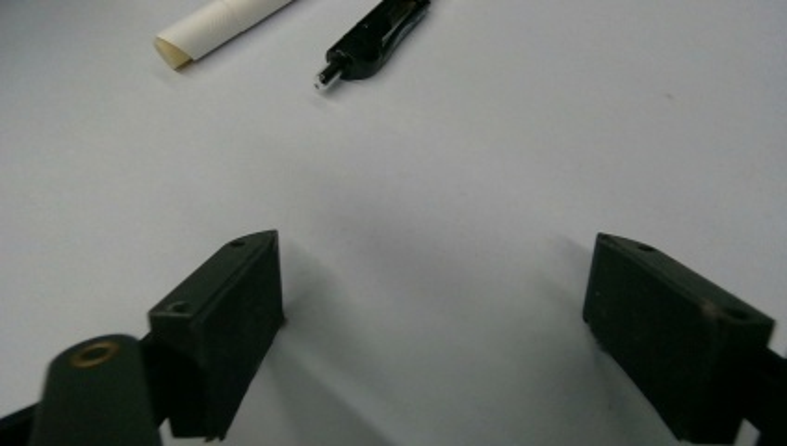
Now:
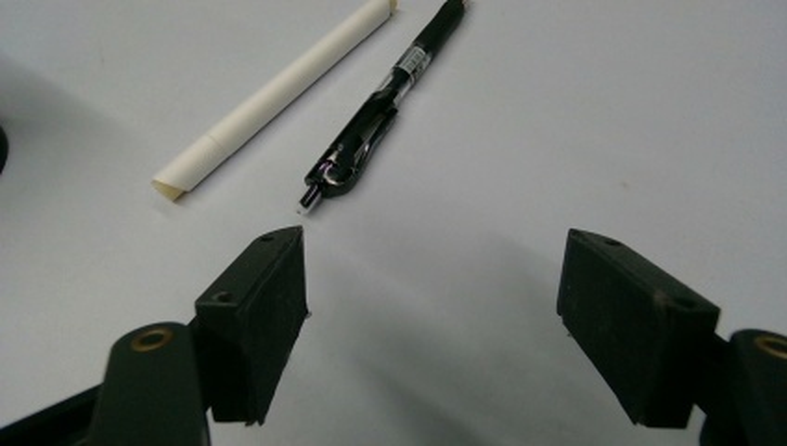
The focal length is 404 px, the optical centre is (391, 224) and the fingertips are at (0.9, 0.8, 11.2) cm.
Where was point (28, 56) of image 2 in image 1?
out of view
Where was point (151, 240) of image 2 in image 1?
[148, 106]
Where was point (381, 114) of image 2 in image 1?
[413, 2]
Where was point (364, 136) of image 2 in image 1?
[393, 21]
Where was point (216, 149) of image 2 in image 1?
[229, 18]
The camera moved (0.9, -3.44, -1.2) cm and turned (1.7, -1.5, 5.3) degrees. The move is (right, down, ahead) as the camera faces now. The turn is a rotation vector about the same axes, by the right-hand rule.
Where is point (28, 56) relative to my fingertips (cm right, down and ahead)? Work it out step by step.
Same point in image 1: out of view, so can't triangulate
Depth ≈ 21.2 cm
Right of the camera ≈ -19.2 cm
Down from the camera ≈ -8.9 cm
From the fingertips = (right, down, depth) - fingertips = (-19.2, -8.9, 21.2) - (0.9, 0.8, 11.2) = (-20.1, -9.7, 10.0) cm
Would the fingertips close on that exact spot? no
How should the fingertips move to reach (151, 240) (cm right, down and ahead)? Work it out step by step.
Same point in image 1: (148, 106)
Lens distortion: small
Without the rotation = (148, 106) rotated by (-1.7, 1.5, -5.3) degrees = (155, 142)
Disparity in y = 142 - 240 = -98 px
Pixels from centre = 142 - 224 = -82 px
Depth = (focal length · move down - pixels from centre · move ahead) / disparity = (404 · (-3.44) - (-82) · (-1.2)) / (-98) = (-1389.76 - 98.4) / (-98) = -1488.16 / (-98) = 15.2 cm
Right of the camera = (x - centre x) · depth / focal length = (151 - 391) · 15.2 / 404 = -9.0 cm
Down from the camera = (y - centre y) · depth / focal length = (240 - 224) · 15.2 / 404 = 0.6 cm
From the fingertips = (right, down, depth) - fingertips = (-9.0, 0.6, 15.2) - (0.9, 0.8, 11.2) = (-9.9, -0.2, 4.0) cm
Would the fingertips close on that exact spot? no
